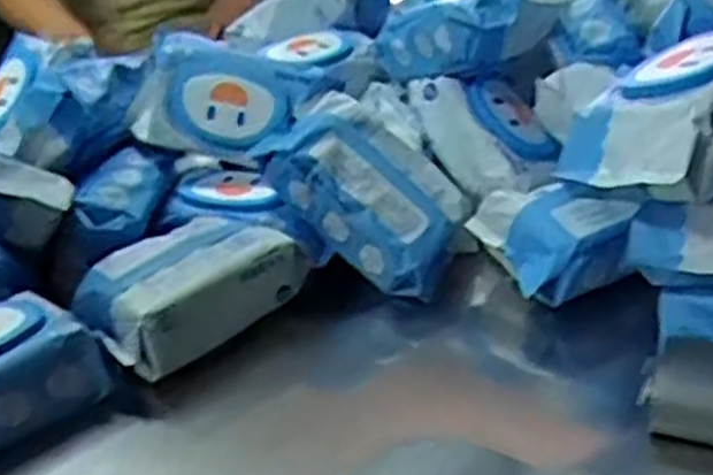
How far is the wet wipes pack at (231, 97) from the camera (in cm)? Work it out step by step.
Endpoints: (144, 80), (289, 127)
True span ≈ 14.1 cm
Span in the image = √((289 − 144)² + (127 − 80)²) = 152 px
Focal length ≈ 900 px
Distance = focal length × true span / span in the image = 900 × 14.1 / 152 = 83.5 cm
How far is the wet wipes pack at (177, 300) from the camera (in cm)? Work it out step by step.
Endpoints: (105, 347), (289, 236)
True span ≈ 18.2 cm
Span in the image = √((289 − 105)² + (347 − 236)²) = 215 px
Distance = focal length × true span / span in the image = 900 × 18.2 / 215 = 76.2 cm
